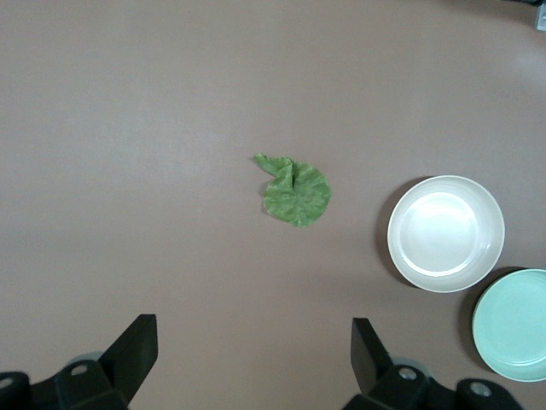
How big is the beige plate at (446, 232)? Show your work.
True size ~ 20.1 cm
Opposite edges: (403, 276), (488, 191)
Size in the image = sqrt((488 - 403)**2 + (276 - 191)**2) = 120 px
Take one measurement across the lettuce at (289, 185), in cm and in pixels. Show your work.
True size ~ 10.2 cm
Opposite edges: (278, 219), (297, 161)
Size in the image = sqrt((297 - 278)**2 + (219 - 161)**2) = 61 px
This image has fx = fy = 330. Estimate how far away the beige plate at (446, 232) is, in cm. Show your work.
Distance = focal length * true size / size in the image = 330 * 20.1 / 120 = 55.3 cm
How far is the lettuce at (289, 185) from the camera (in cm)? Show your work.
Distance = focal length * true size / size in the image = 330 * 10.2 / 61 = 55.2 cm
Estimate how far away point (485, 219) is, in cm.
56.1
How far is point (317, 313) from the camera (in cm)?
58.0
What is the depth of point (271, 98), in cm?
55.6
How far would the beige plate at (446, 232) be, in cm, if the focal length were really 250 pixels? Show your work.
Distance = focal length * true size / size in the image = 250 * 20.1 / 120 = 41.9 cm
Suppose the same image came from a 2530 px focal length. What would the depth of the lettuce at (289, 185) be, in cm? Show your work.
Distance = focal length * true size / size in the image = 2530 * 10.2 / 61 = 423.0 cm
